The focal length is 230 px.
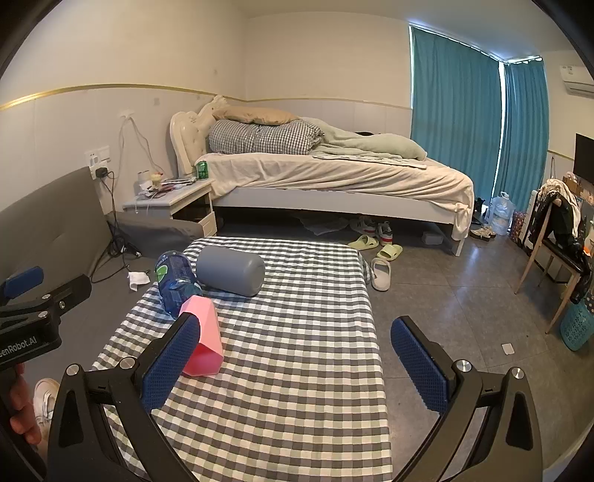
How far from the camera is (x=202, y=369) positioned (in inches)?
8.87

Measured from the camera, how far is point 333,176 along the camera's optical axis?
4.426 ft

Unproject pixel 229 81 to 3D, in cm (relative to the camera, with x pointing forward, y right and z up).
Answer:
(194.1, -73.6, 183.7)

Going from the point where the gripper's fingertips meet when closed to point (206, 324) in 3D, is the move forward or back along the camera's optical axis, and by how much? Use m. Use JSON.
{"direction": "forward", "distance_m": 0.116}

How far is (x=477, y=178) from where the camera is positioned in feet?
7.95

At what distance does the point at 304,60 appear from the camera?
210.2 centimetres

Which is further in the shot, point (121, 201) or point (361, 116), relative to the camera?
point (361, 116)

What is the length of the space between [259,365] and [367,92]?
297.0 centimetres

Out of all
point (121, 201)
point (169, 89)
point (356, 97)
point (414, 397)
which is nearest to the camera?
point (414, 397)

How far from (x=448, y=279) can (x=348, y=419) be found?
1.36 meters

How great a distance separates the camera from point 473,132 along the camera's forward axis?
214.4 cm

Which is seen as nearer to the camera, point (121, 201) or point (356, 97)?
point (121, 201)

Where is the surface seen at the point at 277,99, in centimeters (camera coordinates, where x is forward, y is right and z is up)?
(238.3, -23.1, 183.6)

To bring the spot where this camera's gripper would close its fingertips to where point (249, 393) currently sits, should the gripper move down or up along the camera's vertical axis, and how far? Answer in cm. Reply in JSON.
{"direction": "down", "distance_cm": 12.6}

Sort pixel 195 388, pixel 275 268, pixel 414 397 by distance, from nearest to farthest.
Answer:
1. pixel 195 388
2. pixel 275 268
3. pixel 414 397

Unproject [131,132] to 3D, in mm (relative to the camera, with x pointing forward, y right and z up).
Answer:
(955, -969, 688)

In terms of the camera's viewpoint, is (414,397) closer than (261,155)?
Yes

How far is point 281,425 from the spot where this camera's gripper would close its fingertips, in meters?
0.16

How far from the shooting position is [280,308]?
34.4 centimetres

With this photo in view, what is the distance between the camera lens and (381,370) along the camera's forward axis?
24.3 centimetres

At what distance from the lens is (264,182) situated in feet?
4.69

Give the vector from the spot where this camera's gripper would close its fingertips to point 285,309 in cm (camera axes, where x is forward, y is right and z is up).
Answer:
(21.5, -1.8, -5.6)

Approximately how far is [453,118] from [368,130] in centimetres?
128.9

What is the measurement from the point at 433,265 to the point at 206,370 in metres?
1.52

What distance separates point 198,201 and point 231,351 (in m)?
1.28

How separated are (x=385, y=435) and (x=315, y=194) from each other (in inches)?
52.86

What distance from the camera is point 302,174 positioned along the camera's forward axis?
1380 mm
